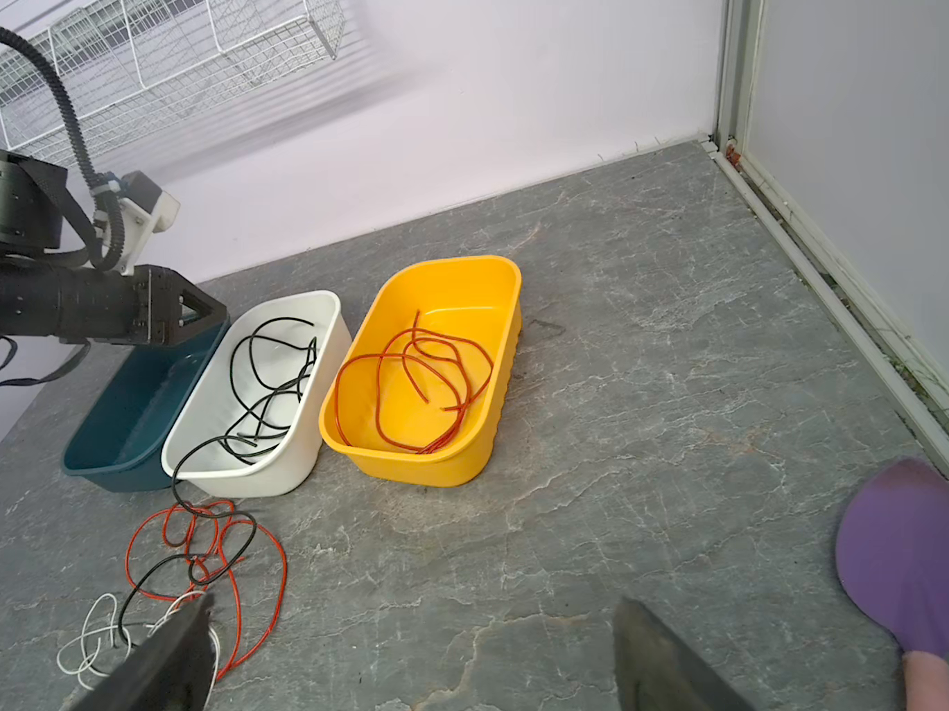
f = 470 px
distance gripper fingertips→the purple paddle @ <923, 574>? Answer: About 13.5 inches
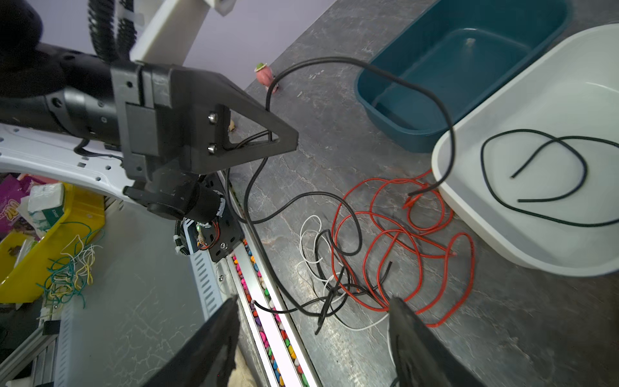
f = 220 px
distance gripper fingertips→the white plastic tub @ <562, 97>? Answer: About 15.3 inches
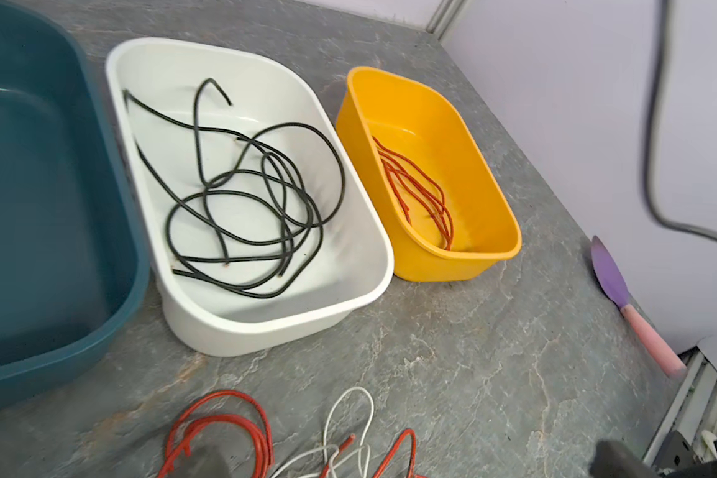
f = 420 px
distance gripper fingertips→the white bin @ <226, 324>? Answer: About 6.6 inches
